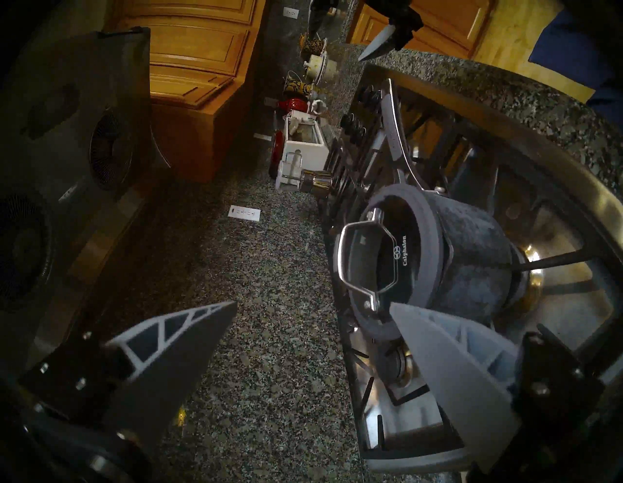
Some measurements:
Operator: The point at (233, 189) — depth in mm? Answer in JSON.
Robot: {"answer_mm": 959}
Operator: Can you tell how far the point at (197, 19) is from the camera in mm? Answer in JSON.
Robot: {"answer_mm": 1172}
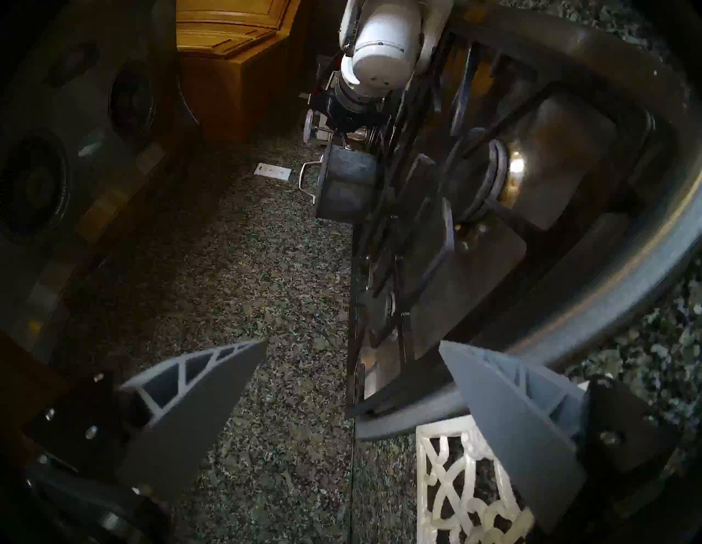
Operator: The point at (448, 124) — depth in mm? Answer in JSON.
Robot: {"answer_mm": 256}
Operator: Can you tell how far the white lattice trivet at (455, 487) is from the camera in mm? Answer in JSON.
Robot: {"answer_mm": 153}
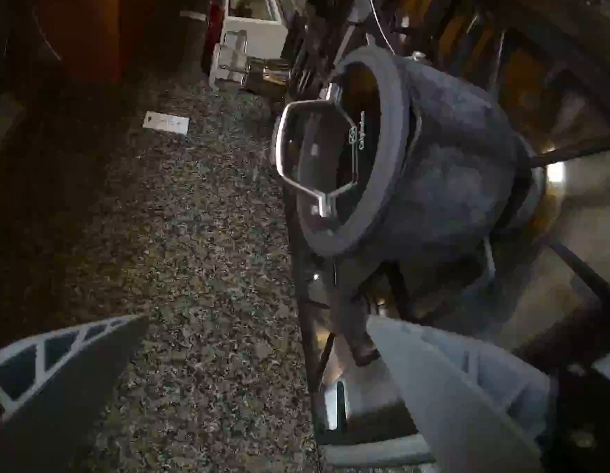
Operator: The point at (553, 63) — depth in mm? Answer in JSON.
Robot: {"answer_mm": 200}
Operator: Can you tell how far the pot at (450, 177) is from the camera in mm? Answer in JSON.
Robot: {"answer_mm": 200}
